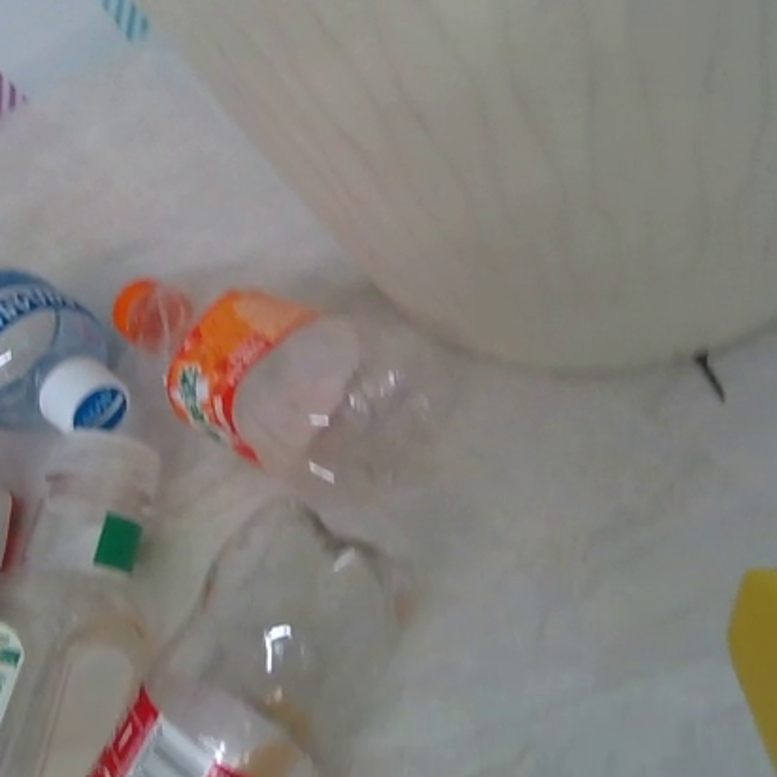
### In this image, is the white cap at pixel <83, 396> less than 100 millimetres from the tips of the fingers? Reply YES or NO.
NO.

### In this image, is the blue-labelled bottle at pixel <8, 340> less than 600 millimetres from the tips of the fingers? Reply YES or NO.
YES.

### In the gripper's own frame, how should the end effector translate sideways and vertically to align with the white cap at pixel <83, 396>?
106 millimetres left; 80 millimetres down.

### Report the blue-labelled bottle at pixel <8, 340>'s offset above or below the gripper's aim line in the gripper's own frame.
64 millimetres down.

